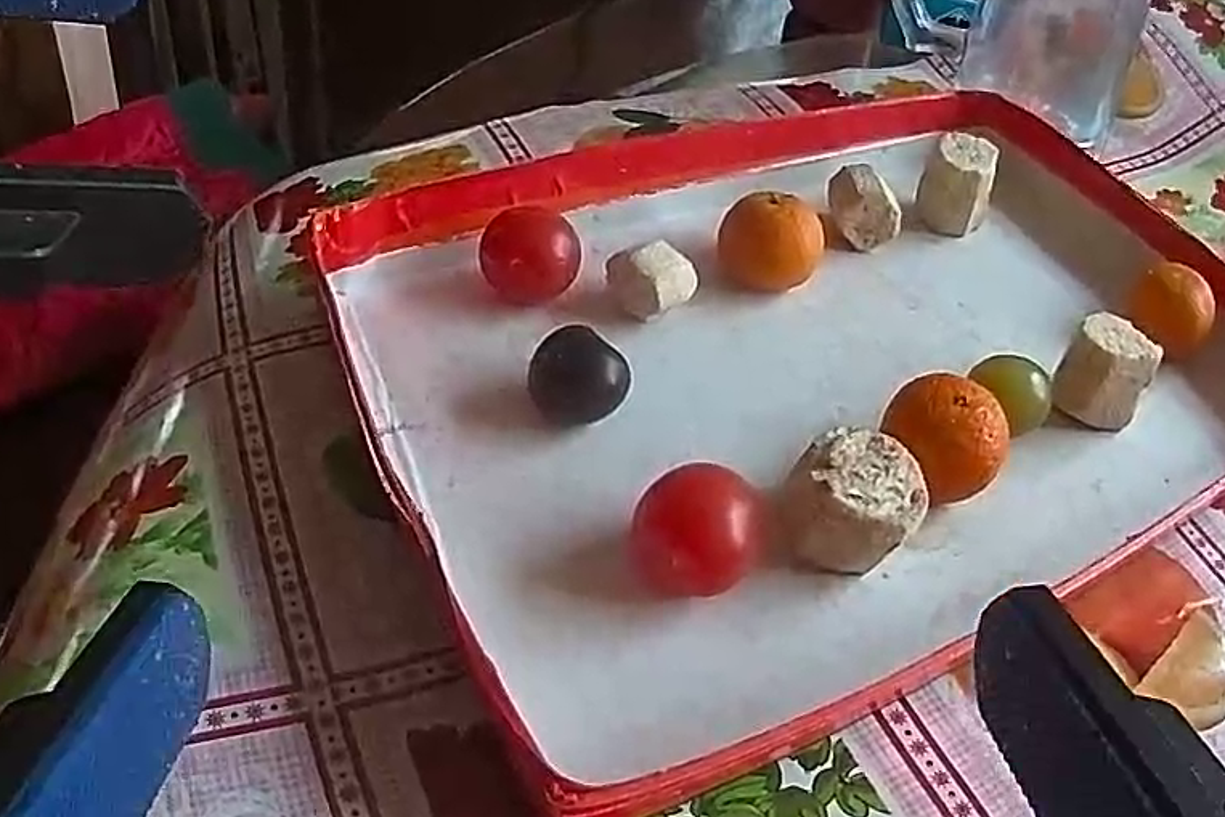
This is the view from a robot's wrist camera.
1. Quick check: width of the dark plum located at (577, 374)? I need it in cm.
2.7
2. What's the z-distance of the dark plum located at (577, 374) from the camera? I need it in cm.
26.5
3. Looking at the tomato located at (695, 527), how wide is it? I need it in cm.
3.2
4. Give me the depth of the red tray located at (643, 154). I need it in cm.
34.5
5. Give me the range from the camera to the tomato located at (695, 527). I need it in cm.
22.0
